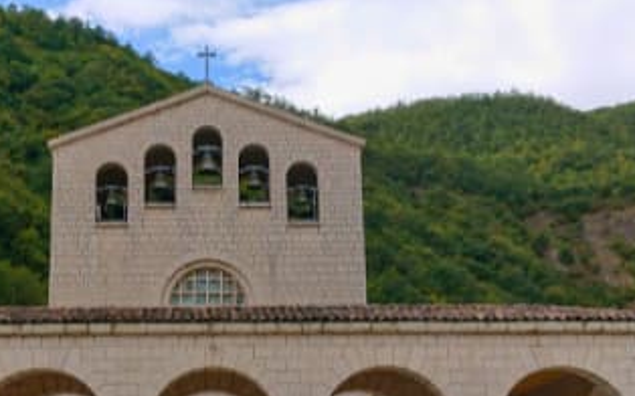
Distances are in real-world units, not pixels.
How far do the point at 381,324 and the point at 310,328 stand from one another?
1.19m

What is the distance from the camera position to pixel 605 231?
271 feet

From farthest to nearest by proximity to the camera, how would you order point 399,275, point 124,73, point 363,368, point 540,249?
point 540,249, point 124,73, point 399,275, point 363,368

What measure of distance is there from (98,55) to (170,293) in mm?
49537

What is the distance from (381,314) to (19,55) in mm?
61848

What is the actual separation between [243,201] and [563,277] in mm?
53298

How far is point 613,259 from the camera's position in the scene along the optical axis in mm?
81985

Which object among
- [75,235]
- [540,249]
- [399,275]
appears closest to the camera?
[75,235]

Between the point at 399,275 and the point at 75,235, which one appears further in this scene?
the point at 399,275

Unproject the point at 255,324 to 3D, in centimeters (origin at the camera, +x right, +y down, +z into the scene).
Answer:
(-104, 214, 1512)

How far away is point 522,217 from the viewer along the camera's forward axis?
7902 centimetres

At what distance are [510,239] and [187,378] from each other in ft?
190

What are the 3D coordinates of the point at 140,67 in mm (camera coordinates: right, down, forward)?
(-13001, -9575, 65939)

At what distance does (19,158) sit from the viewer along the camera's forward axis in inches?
2379

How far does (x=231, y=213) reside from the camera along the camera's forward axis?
2329 centimetres

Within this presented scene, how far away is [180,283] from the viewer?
2278 centimetres

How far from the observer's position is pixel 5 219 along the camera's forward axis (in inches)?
2092

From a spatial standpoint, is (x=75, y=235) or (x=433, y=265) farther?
(x=433, y=265)

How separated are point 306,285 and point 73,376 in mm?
9368

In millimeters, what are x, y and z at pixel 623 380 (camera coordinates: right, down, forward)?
(5079, 3082, 15602)

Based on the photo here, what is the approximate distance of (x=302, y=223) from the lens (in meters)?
23.6

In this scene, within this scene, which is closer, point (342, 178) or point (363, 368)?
point (363, 368)

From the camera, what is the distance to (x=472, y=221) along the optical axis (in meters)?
70.7
